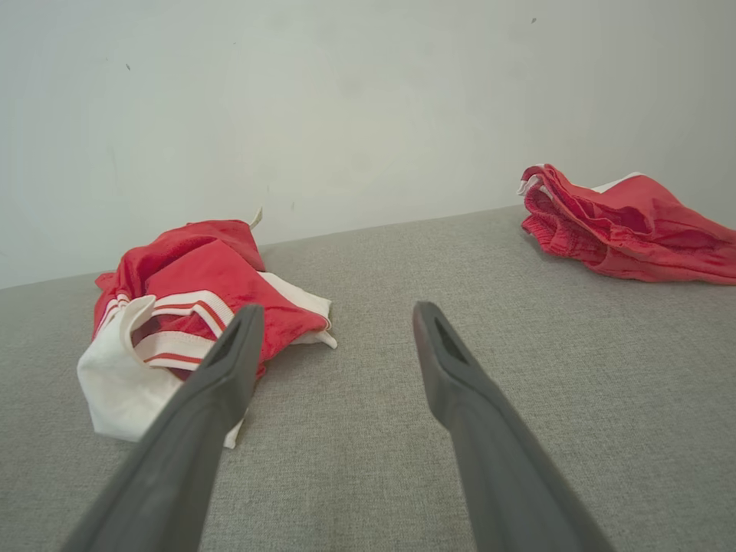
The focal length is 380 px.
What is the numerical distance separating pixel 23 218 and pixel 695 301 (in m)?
0.94

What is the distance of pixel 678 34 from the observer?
20.87 inches

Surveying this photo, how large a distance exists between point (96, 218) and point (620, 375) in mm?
773

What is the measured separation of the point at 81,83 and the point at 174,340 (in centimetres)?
57.0

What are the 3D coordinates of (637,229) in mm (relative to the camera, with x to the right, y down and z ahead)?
(198, -34, 281)

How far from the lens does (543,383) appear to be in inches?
8.65

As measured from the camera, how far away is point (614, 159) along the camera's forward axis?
1.978 feet

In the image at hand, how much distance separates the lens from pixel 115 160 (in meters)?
0.60

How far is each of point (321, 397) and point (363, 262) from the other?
0.17 metres

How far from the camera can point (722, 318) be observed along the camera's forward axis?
248 millimetres

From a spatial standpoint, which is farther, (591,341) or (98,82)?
(98,82)

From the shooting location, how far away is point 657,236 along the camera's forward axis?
11.13 inches

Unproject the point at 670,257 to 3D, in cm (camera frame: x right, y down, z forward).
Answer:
(22.1, -1.4, 27.6)

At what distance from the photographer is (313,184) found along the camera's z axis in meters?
0.62

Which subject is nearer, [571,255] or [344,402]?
[344,402]

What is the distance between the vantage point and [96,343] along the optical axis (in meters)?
0.19

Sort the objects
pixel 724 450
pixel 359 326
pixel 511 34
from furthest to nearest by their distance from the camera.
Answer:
pixel 511 34 > pixel 359 326 > pixel 724 450

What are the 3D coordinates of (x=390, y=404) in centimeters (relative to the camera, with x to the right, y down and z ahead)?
(1.4, 7.7, 22.1)

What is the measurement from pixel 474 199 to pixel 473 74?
18.0 centimetres

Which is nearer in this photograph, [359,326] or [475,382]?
[475,382]

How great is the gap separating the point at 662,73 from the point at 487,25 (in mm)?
264

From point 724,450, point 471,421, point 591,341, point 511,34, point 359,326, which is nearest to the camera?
point 471,421

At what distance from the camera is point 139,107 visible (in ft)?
1.86
